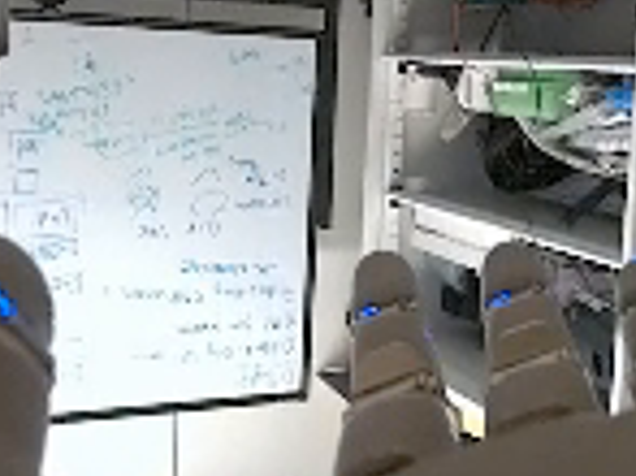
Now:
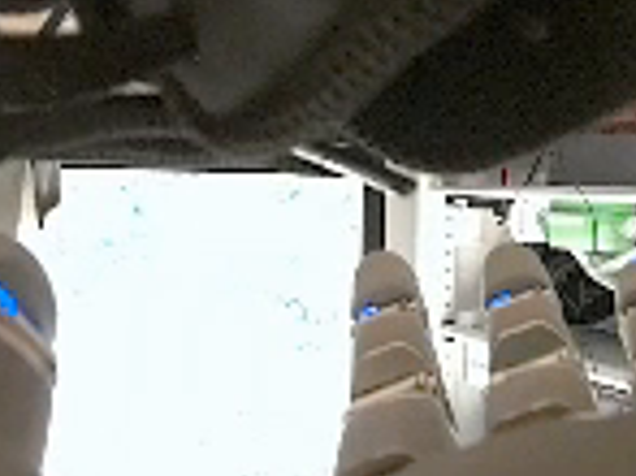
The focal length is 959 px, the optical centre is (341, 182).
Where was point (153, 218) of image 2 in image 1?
[105, 72]
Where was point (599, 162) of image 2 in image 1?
[547, 33]
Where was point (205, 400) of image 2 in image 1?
[156, 254]
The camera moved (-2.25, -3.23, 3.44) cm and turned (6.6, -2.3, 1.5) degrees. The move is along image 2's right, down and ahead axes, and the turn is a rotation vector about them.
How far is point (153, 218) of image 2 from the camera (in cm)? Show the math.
In image 1: (105, 72)
Lens distortion: small, but non-square pixels can throw off triangulation
Depth by eye ≈ 197.7 cm
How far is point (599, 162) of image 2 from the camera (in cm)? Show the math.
In image 1: (547, 33)
Lens distortion: small, but non-square pixels can throw off triangulation
Depth by eye ≈ 210.0 cm
